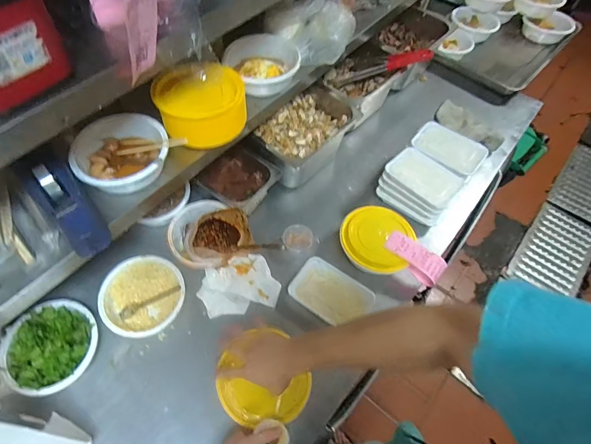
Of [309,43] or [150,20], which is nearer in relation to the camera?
[150,20]

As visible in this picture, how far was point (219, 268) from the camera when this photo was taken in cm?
80.9

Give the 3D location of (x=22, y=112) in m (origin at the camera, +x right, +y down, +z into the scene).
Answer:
(-0.319, -0.127, 0.398)

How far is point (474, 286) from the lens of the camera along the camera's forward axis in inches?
68.15

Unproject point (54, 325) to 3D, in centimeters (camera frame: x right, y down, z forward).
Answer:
(-47.6, 20.4, 68.3)

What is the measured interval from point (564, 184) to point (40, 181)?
2.46 m

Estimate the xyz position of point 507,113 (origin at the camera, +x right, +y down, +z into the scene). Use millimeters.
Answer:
(667, -346, 1228)

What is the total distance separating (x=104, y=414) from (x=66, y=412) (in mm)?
65

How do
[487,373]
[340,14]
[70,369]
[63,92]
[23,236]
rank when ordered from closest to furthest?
[487,373] < [63,92] < [23,236] < [70,369] < [340,14]

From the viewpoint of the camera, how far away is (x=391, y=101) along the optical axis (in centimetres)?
127.4

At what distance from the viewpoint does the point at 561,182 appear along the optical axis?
215.0cm

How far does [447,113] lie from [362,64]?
29.8cm

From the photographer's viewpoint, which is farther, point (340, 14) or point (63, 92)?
point (340, 14)

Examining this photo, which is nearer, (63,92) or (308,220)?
(63,92)

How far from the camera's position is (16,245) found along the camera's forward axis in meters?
0.56

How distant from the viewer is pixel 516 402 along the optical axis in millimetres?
279

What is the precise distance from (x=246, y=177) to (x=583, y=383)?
0.79 m

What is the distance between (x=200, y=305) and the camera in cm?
77.9

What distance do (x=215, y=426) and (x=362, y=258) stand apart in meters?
0.45

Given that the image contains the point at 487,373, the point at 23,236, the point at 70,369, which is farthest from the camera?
the point at 70,369

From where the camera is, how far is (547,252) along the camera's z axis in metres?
1.88

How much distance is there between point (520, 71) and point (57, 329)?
1712 mm

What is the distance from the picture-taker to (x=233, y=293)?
31.69 inches
